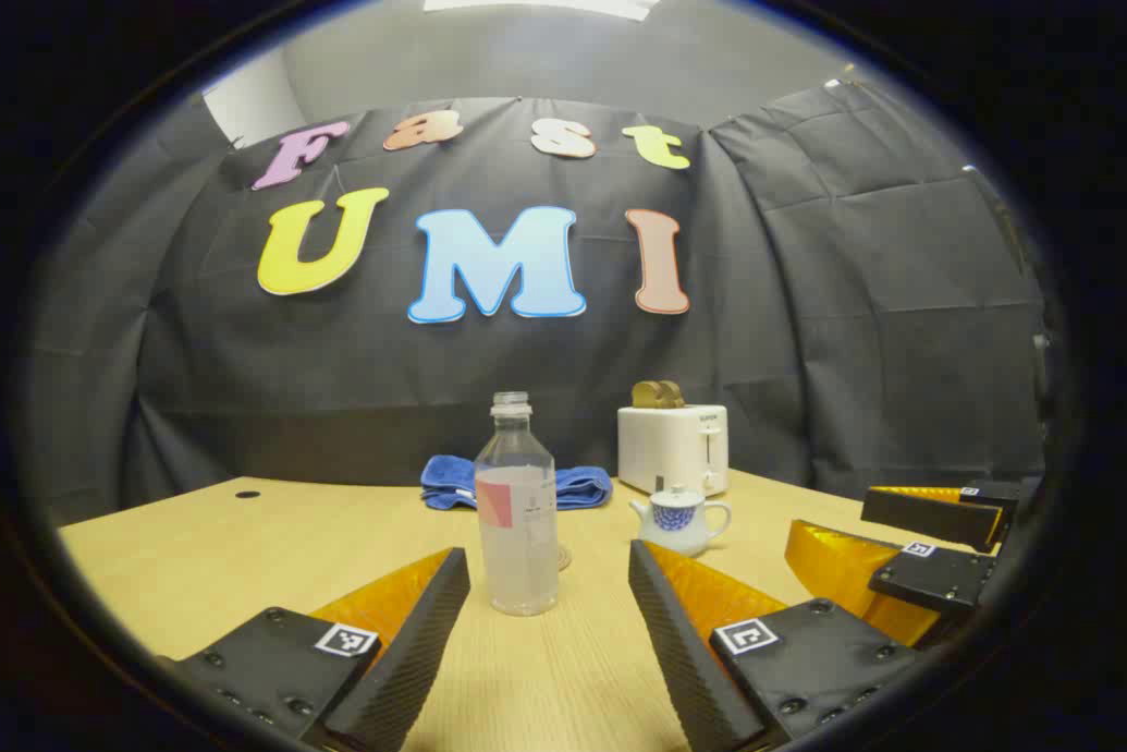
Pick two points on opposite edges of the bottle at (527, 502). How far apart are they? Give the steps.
Physical span ≈ 5.9 cm
Edges: (478, 505), (555, 501)
Apparent span = √((555 - 478)² + (505 - 501)²) = 77 px
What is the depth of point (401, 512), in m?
0.53
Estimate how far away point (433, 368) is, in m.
0.68
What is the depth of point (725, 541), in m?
0.35
